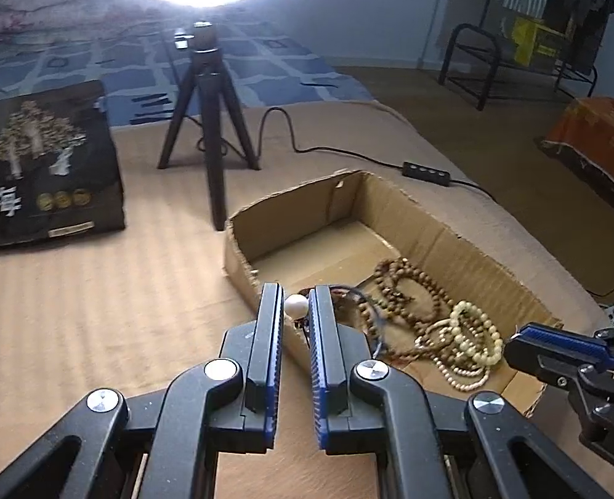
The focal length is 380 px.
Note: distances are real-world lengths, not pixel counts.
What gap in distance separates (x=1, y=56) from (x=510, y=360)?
120.9cm

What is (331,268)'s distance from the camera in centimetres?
35.2

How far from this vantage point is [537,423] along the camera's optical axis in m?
0.264

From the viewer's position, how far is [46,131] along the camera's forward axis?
0.887ft

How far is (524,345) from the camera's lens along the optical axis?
16.3 cm

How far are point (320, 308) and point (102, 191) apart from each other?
0.965ft

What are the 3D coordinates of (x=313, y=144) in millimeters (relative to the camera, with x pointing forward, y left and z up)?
(529, -10, 149)

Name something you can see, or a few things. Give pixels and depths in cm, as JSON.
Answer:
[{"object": "black snack bag", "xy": [15, 169], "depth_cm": 27.2}, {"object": "open cardboard box", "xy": [470, 252], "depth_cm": 32.3}, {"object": "white pearl bead", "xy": [296, 305], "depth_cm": 13.4}, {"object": "small tripod", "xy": [209, 132], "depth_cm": 34.9}]

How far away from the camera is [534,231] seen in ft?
3.372

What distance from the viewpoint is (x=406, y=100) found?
5.175ft

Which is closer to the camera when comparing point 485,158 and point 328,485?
point 328,485

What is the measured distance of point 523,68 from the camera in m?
1.714

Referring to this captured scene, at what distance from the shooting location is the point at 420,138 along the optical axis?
2.018 ft

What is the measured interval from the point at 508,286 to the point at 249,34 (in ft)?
3.328

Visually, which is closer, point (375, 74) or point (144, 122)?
point (144, 122)

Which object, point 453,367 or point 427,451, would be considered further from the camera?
point 453,367

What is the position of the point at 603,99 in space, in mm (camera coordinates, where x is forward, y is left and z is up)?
(1366, -1509, 683)

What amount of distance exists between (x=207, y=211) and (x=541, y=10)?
221.6 cm
